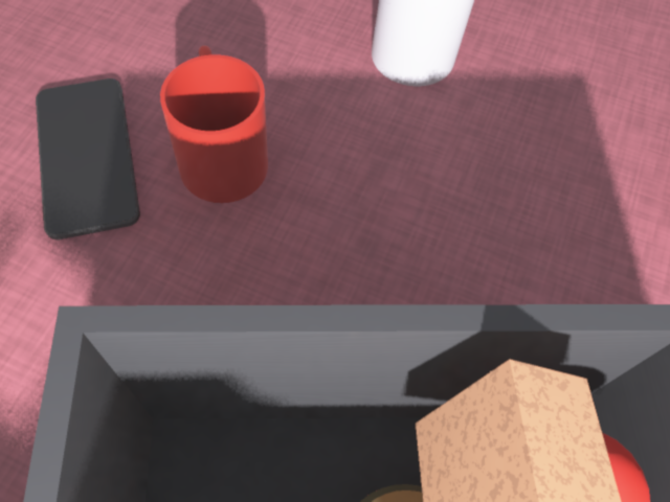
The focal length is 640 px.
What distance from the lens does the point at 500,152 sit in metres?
0.554

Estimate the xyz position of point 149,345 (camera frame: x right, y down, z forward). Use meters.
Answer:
(-0.088, 0.045, 0.297)

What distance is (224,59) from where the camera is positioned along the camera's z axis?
0.468 metres

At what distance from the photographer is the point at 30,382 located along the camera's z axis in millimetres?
436

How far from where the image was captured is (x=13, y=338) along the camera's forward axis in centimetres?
44.9

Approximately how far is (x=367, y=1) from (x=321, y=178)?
0.704 ft

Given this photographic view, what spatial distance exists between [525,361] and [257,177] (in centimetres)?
26.2

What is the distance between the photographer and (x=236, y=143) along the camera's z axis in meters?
0.452

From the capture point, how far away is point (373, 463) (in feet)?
1.391

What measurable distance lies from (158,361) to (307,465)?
0.494 feet

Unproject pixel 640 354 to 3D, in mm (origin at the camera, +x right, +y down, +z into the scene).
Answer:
(152, 52, 329)

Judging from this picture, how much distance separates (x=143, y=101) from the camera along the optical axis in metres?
0.556

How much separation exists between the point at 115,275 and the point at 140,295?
0.087 ft

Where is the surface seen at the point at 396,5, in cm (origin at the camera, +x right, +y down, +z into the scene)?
(4.9, -19.7, 51.8)

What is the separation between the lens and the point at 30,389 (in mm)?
433

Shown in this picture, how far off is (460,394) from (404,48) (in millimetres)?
353

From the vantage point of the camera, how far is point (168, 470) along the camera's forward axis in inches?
16.25

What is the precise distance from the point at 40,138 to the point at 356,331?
369 millimetres
